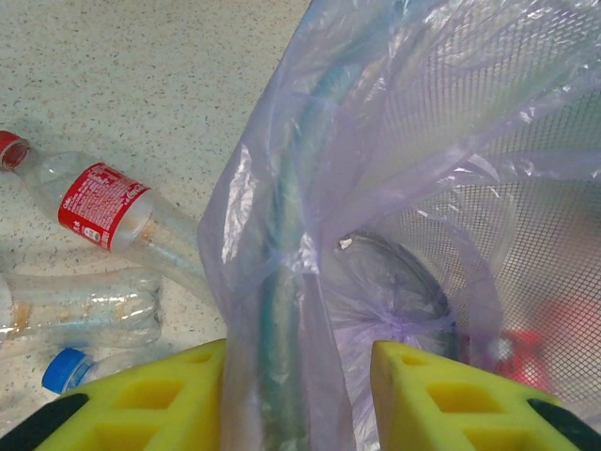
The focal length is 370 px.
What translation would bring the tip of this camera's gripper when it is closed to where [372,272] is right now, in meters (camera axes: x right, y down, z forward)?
(0.069, 0.012, 0.265)

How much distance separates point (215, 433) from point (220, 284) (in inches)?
1.14

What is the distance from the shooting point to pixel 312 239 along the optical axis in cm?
7.7

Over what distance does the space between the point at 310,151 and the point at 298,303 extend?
34 mm

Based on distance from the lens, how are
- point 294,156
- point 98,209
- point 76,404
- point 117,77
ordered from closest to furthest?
1. point 76,404
2. point 294,156
3. point 98,209
4. point 117,77

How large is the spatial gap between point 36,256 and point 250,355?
0.319 meters

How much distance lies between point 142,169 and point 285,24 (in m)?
0.263

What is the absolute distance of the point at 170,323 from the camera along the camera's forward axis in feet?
1.048

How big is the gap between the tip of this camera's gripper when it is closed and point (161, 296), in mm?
265

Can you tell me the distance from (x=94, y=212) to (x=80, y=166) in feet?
0.166

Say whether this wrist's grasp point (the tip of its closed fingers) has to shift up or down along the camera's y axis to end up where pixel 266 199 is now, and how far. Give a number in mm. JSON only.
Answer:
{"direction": "up", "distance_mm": 40}

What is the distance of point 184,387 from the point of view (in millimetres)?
67

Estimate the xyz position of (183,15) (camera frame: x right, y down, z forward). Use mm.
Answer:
(-137, -246, 425)

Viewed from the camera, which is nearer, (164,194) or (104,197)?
(104,197)

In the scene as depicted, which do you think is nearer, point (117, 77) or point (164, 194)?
point (164, 194)

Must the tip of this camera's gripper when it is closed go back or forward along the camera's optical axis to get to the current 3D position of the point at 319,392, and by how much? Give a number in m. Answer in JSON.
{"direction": "back", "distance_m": 0.021}

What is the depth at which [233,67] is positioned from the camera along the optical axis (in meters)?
0.421

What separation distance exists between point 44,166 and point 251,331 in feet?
1.068

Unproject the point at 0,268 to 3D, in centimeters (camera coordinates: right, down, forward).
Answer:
(-24.8, 3.6, 29.9)

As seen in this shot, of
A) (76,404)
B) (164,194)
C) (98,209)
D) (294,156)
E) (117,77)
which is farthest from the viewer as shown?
(117,77)

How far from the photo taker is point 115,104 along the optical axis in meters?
0.369

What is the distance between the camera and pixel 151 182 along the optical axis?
1.161 ft

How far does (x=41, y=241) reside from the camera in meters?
0.313

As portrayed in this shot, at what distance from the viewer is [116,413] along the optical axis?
0.058m

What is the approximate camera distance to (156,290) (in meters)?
0.325

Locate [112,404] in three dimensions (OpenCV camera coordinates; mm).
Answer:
(-32, 30, 61)
